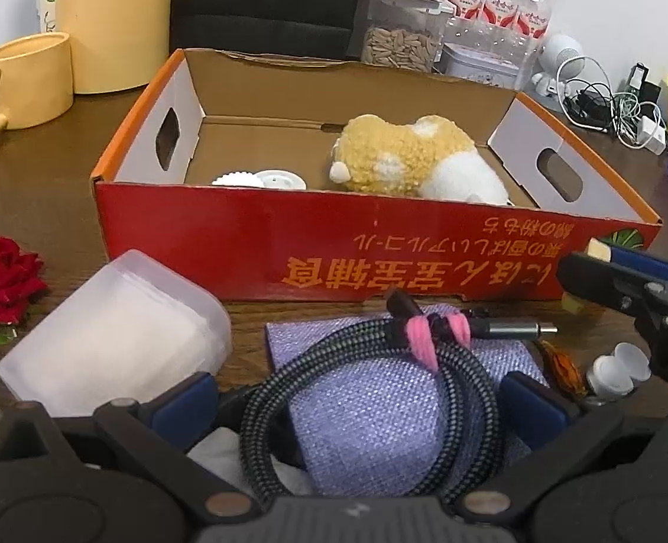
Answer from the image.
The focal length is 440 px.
By my estimate, pixel (49, 428) is 3 inches from the camera.
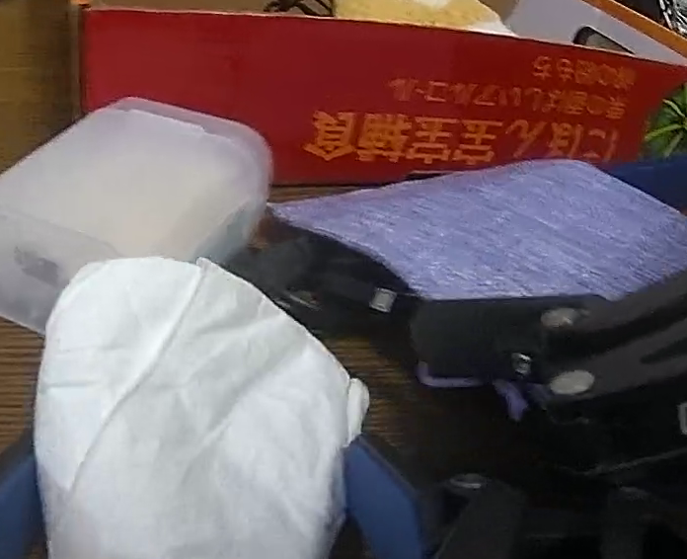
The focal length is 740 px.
By my estimate, pixel (104, 382) is 5 inches from the camera.
